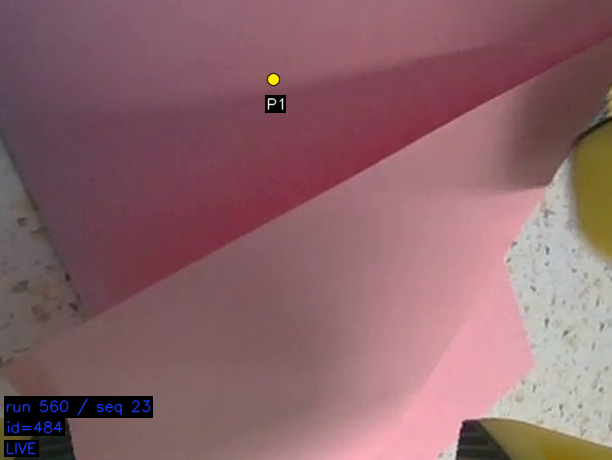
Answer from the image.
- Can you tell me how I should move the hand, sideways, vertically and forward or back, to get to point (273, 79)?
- 0.1 centimeters right, 3.7 centimeters up, 4.0 centimeters forward.
